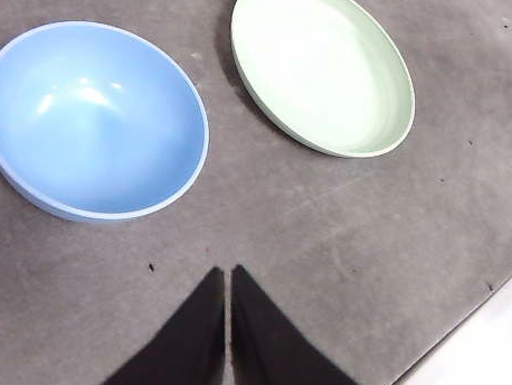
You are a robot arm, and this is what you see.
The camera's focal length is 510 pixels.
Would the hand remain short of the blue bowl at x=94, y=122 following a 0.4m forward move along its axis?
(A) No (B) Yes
A
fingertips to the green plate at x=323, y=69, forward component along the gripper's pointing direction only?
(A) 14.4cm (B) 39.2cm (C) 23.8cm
B
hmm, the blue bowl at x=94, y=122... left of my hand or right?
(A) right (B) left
B
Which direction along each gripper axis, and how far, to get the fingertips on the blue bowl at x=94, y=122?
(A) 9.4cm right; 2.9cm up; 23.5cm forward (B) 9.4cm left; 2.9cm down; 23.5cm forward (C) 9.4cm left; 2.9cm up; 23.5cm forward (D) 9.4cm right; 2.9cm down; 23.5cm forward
B
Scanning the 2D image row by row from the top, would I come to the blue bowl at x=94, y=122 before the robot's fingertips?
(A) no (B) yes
B
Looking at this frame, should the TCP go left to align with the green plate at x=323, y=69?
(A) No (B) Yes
A
